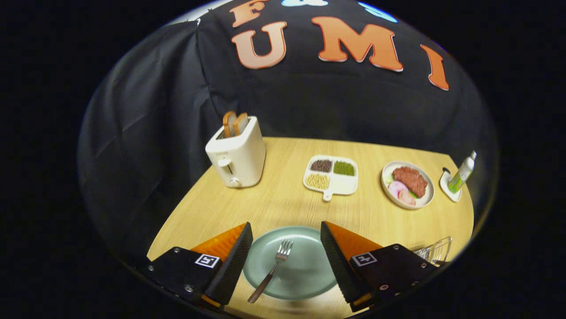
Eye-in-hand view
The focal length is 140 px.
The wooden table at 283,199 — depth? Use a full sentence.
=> The range from the camera to the wooden table at 283,199 is 0.398 m.
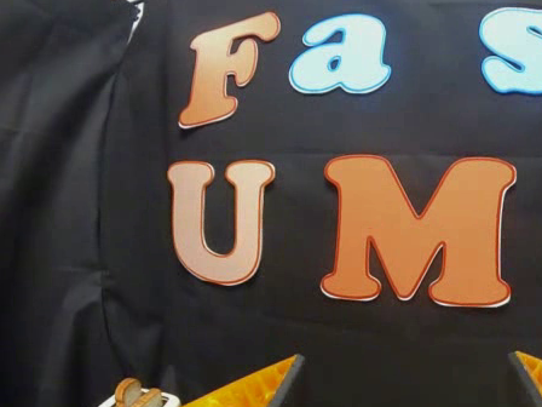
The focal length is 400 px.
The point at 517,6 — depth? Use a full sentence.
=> The range from the camera to the point at 517,6 is 0.594 m.
